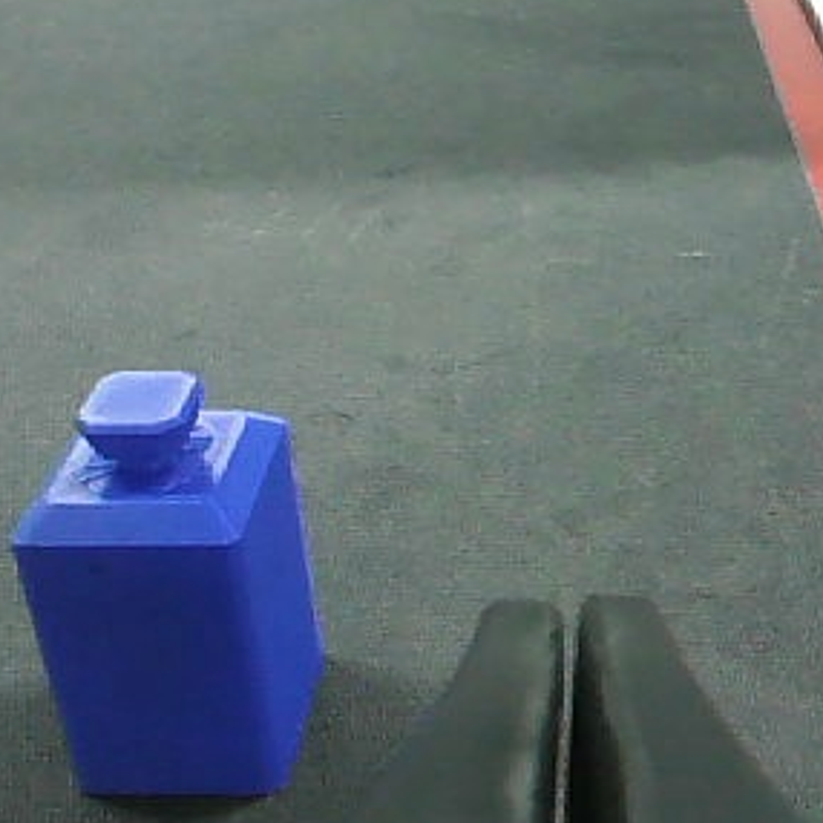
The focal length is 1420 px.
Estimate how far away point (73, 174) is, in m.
0.628
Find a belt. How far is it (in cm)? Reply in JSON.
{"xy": [372, 79], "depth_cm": 72.7}
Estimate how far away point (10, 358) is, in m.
0.481
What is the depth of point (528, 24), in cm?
80.0
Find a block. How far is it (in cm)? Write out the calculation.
Position in the image: (171, 594)
Endpoints: (134, 372), (198, 796)
Size in pixels = √((198 − 134)² + (796 − 372)²) = 429 px
Physical size ≈ 9.1 cm
Distance = focal length × physical size / size in pixels = 1420 × 9.1 / 429 = 30.1 cm
